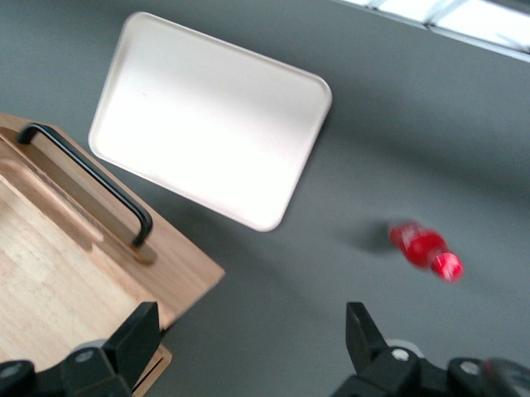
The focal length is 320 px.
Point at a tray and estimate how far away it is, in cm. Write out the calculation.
Pixel: (210, 119)
Endpoints: (108, 76), (306, 161)
Span in pixels = √((306 - 108)² + (161 - 76)²) = 215 px
Real span ≈ 39.0 cm
Distance from the camera = focal length × real span / span in pixels = 320 × 39.0 / 215 = 58.0 cm
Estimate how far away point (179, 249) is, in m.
0.369
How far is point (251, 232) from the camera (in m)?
0.557
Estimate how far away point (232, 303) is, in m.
0.572
